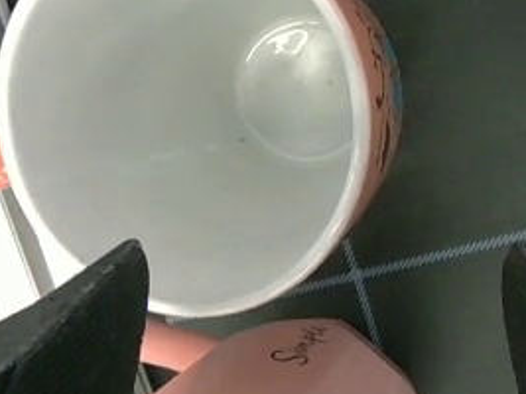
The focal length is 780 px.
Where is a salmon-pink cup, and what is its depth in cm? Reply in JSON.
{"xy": [196, 103], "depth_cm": 22.3}
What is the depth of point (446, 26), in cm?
23.9
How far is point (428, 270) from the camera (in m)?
0.252
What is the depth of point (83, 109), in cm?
17.9
